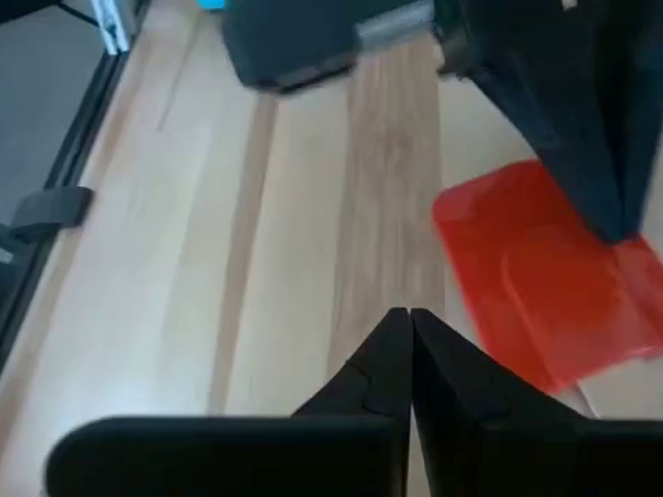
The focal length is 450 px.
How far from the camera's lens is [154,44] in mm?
340

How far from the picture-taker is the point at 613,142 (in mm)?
119

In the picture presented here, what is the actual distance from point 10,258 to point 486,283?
28.4 centimetres

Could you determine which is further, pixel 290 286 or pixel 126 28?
pixel 126 28

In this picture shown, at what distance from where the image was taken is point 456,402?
0.06m

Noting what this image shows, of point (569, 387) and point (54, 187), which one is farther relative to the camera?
point (54, 187)

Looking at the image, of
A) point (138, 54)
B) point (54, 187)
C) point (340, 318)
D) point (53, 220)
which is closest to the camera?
point (340, 318)

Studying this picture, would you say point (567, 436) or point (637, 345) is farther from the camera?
point (637, 345)

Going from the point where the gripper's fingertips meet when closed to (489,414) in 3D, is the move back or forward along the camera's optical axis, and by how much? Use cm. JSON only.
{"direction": "back", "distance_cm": 5.2}

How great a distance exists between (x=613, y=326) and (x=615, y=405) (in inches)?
0.93

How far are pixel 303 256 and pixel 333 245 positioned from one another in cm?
1.5

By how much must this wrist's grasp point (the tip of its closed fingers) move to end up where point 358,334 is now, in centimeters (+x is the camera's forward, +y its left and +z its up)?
(6.6, 0.9, -1.4)

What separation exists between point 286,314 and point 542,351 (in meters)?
0.10

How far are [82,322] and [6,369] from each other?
49mm

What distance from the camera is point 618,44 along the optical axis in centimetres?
10.9

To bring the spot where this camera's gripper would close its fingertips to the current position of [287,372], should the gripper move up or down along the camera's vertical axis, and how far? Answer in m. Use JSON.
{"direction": "down", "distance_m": 0.030}

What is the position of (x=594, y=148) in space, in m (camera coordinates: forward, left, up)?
(0.117, -0.072, 0.027)

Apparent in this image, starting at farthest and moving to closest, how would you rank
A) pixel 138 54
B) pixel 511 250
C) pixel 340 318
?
pixel 138 54 > pixel 340 318 > pixel 511 250

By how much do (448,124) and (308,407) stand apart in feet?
0.56

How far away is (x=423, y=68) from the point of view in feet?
0.73

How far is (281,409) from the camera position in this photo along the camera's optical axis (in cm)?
17.4

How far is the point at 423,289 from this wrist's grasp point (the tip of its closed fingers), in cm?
6.6

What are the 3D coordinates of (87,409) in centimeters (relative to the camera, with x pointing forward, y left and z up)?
(21.3, 11.0, -7.3)

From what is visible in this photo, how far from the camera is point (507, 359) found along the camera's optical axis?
0.14 metres

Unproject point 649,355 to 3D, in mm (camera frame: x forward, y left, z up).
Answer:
(130, -98, -33)

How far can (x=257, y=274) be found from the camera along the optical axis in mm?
207

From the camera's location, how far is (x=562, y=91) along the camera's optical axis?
0.364 feet
